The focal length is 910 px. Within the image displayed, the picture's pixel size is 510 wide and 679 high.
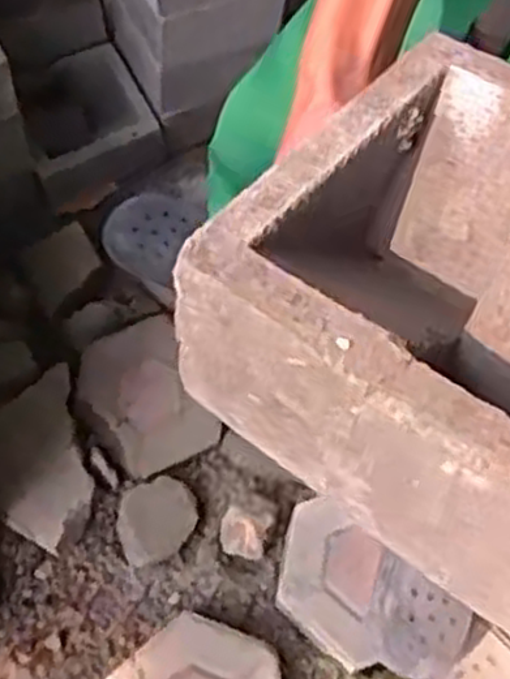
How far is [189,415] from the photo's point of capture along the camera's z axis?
125.3 cm

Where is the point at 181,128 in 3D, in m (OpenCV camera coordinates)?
(-0.117, -0.335, 1.422)

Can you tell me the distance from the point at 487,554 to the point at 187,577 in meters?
0.889

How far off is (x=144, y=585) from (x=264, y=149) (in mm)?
624

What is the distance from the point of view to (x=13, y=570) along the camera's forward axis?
3.963 ft

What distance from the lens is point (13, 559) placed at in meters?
1.211

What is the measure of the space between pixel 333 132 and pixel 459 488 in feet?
0.555

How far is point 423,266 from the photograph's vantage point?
0.444 m

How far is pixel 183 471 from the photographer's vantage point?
1.262 meters

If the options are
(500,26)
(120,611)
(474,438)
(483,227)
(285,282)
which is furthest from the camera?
(120,611)

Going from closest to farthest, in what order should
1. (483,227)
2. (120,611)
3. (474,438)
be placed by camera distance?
(474,438)
(483,227)
(120,611)

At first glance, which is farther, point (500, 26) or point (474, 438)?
point (500, 26)

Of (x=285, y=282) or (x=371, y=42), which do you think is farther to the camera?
(x=371, y=42)

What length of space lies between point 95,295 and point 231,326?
0.987 m

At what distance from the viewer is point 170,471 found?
1.240 metres

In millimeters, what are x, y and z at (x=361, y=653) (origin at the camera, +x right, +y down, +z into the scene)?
(124, 354, 1129)

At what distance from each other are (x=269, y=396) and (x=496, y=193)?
5.81 inches

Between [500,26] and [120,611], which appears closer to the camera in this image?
[500,26]

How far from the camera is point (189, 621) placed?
3.764 ft

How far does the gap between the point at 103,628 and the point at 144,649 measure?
72mm

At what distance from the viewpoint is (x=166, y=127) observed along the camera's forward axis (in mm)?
1412

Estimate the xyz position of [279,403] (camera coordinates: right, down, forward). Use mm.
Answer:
(10, 25, 383)

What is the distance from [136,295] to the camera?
134.2cm
